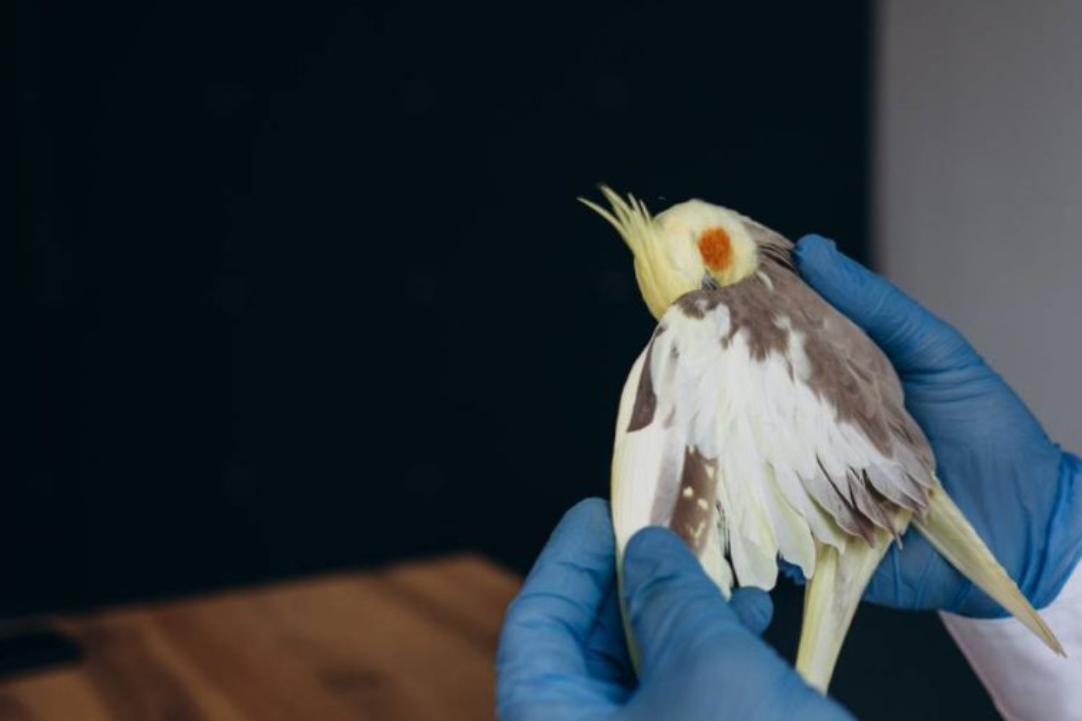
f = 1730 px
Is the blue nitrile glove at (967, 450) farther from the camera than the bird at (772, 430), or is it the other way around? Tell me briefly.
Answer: The farther one is the blue nitrile glove.
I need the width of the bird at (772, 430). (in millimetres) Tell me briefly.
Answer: It measures about 97 mm.
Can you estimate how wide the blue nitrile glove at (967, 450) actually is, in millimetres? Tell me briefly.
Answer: Probably around 102 mm.
